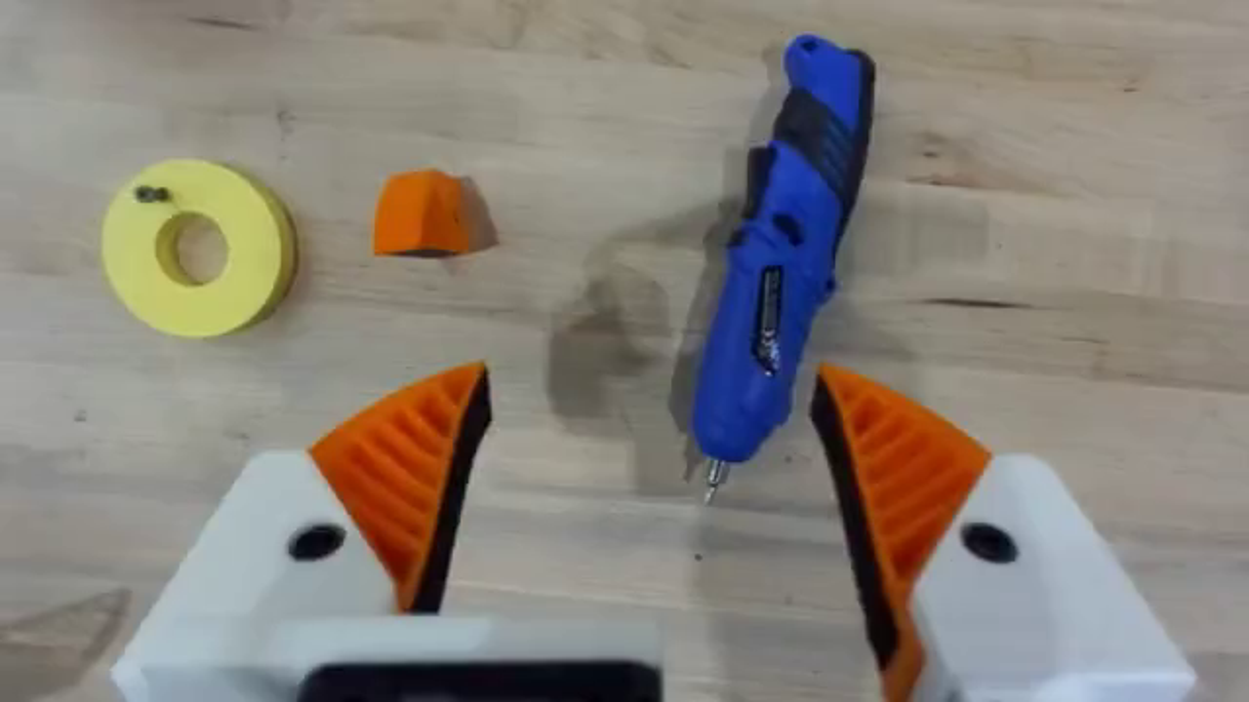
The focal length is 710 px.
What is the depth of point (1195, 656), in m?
0.388
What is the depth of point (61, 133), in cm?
36.3
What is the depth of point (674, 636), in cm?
38.8
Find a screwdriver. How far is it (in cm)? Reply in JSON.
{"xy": [805, 172], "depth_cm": 32.7}
